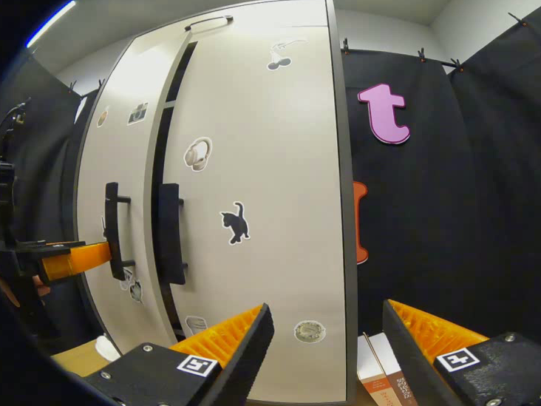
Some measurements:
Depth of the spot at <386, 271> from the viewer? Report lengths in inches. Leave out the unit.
26.1
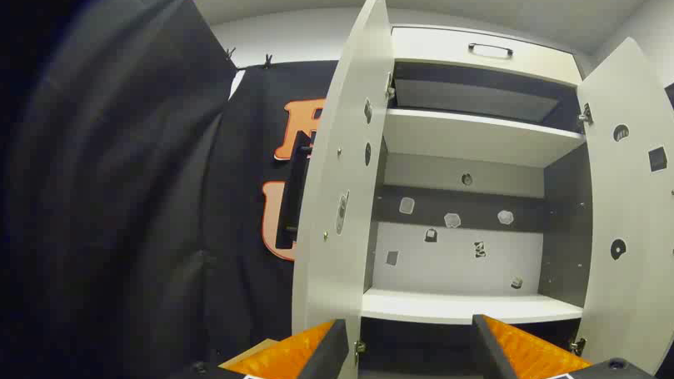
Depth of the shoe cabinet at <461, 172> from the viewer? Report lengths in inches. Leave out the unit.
29.3
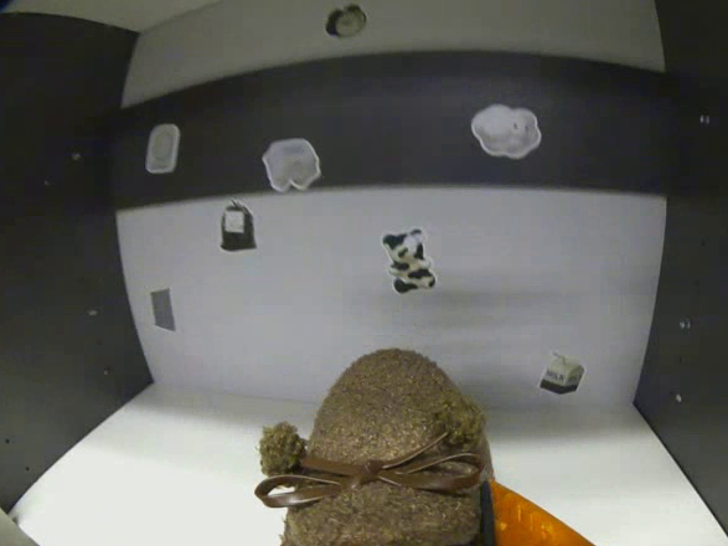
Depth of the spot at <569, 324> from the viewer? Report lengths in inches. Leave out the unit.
11.3
